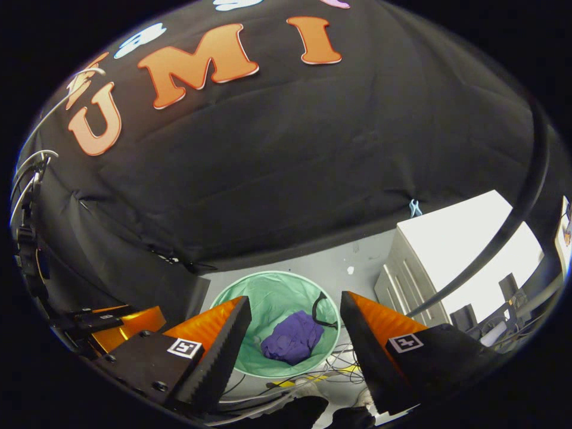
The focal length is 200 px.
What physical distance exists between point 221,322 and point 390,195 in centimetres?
110.4

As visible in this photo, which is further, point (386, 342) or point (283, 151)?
point (283, 151)

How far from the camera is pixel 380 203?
3.321ft

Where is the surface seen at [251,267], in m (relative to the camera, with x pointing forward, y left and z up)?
(1.215, 0.230, -0.398)

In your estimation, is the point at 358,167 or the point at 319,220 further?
the point at 319,220

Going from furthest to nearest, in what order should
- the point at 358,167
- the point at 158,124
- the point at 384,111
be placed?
the point at 358,167 → the point at 384,111 → the point at 158,124

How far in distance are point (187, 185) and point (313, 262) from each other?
2.832 ft

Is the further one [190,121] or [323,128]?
[323,128]

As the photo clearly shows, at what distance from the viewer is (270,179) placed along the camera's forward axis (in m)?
0.797

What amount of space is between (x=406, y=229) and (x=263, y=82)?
687 millimetres

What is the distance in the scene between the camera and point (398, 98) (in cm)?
56.2

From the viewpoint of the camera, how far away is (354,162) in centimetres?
79.6

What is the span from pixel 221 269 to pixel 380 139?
4.246 ft

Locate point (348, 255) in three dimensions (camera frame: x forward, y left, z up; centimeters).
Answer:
(109.4, -38.3, -28.5)

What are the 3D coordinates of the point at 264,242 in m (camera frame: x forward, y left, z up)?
(1.108, 0.125, -0.185)

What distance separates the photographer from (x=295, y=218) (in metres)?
1.004

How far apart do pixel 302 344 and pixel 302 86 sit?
41.02 inches

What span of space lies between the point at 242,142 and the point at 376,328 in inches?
28.25

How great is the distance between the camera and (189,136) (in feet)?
1.902

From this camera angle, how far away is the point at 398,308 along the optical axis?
0.522m

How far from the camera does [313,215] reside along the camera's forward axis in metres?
1.004

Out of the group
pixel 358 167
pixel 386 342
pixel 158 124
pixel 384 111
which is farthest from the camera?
pixel 358 167

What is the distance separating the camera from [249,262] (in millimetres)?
1190
